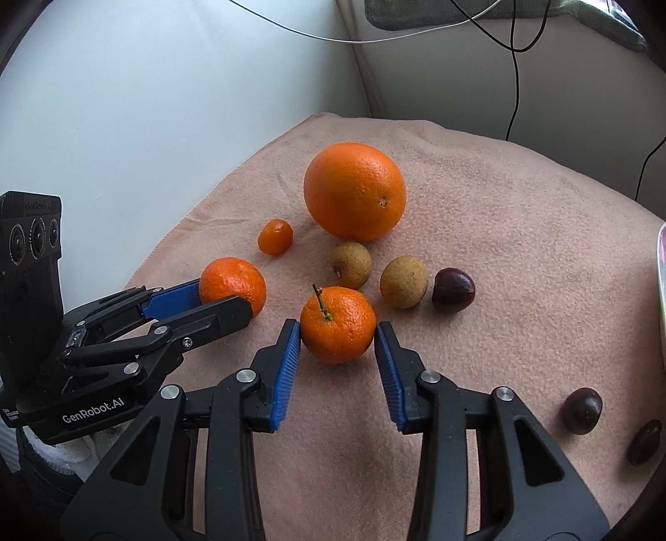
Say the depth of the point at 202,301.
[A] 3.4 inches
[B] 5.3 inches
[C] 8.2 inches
B
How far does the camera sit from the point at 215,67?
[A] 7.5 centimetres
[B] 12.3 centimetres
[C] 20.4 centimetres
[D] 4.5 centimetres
C
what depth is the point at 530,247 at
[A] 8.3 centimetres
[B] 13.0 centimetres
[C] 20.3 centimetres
B
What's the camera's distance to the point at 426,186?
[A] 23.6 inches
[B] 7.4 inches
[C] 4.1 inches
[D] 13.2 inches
B
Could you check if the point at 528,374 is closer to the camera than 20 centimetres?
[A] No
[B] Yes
B
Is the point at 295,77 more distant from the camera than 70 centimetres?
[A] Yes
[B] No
B
